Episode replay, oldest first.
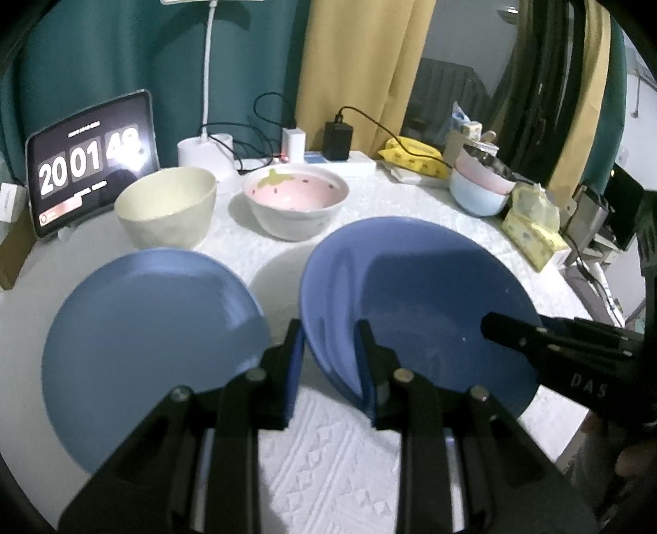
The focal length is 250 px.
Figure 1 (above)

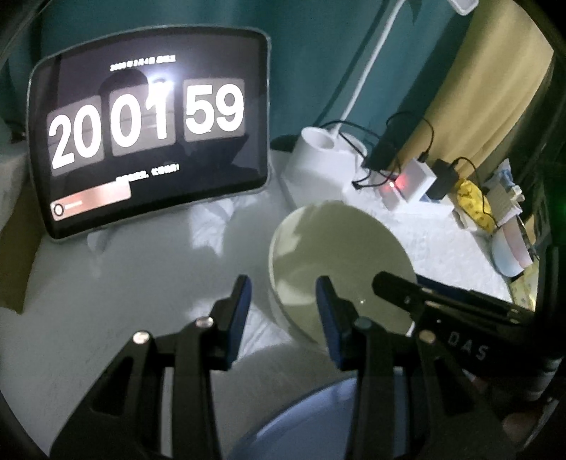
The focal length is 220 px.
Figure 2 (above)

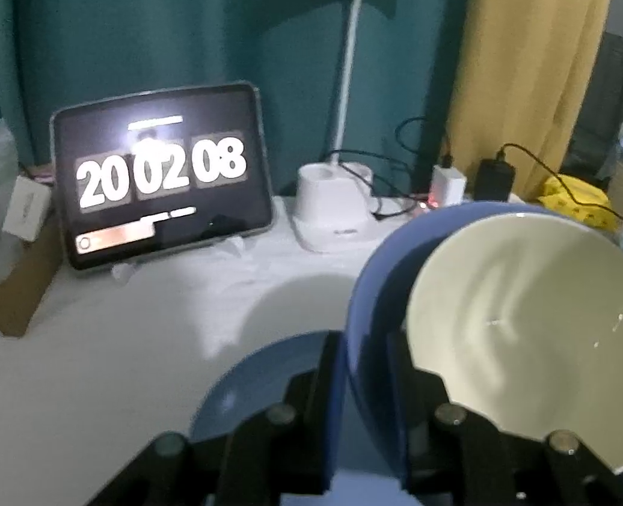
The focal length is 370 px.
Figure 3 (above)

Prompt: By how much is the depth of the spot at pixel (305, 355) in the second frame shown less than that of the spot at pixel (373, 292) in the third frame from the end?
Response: 0.041m

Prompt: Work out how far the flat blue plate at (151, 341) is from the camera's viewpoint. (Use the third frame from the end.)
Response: about 0.158m

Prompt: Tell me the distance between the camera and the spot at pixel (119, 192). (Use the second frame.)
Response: about 0.149m

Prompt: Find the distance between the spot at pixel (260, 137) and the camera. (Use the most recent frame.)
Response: about 0.411m

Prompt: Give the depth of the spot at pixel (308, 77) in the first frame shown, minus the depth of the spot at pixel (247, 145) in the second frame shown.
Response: 0.129m

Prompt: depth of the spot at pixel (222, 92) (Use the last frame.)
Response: about 0.387m

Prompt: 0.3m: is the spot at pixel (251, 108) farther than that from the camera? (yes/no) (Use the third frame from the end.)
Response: yes

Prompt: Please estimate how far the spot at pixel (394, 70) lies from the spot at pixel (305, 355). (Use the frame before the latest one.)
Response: about 0.332m

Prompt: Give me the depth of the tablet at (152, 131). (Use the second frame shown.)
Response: about 0.146m

